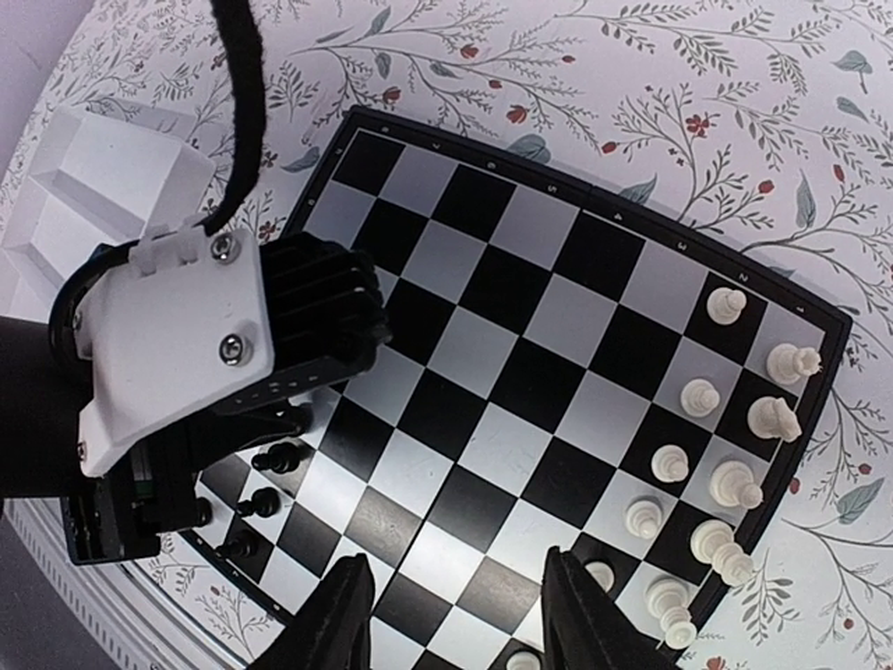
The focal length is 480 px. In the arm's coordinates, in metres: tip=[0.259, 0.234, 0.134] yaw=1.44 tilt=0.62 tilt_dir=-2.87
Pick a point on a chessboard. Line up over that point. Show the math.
Chessboard: at (500, 433)
Where the gripper would land: (521, 483)
Error right in the picture ≈ -0.009 m
Error up in the picture ≈ 0.022 m
Picture right, in the arm's axes = (cos(yaw), sin(yaw)) = (cos(1.44), sin(1.44)) = (0.130, 0.991)
Picture up, in the arm's axes = (-sin(yaw), cos(yaw)) = (-0.991, 0.130)
Move = error right × picture right + error up × picture up = -0.009 × (0.130, 0.991) + 0.022 × (-0.991, 0.130) = (-0.023, -0.006) m
Goal = tip + move = (0.259, 0.234) + (-0.023, -0.006) = (0.236, 0.228) m
Length of the move = √((-0.023)² + (-0.006)²) = 0.024 m
Already lined up (within 0.02 m)? 0.024 ≥ 0.02, so no
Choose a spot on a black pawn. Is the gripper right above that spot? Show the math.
Black pawn: at (265, 501)
Where the gripper would land: (521, 483)
Error right in the picture ≈ -0.130 m
Error up in the picture ≈ -0.016 m
Picture right, in the arm's axes = (cos(yaw), sin(yaw)) = (cos(1.44), sin(1.44)) = (0.130, 0.991)
Picture up, in the arm's axes = (-sin(yaw), cos(yaw)) = (-0.991, 0.130)
Move = error right × picture right + error up × picture up = -0.130 × (0.130, 0.991) + (-0.016) × (-0.991, 0.130) = (-0.001, -0.131) m
Goal = tip + move = (0.259, 0.234) + (-0.001, -0.131) = (0.258, 0.103) m
Length of the move = √((-0.001)² + (-0.131)²) = 0.131 m
Lined up (within 0.02 m)? 0.131 ≥ 0.02, so no
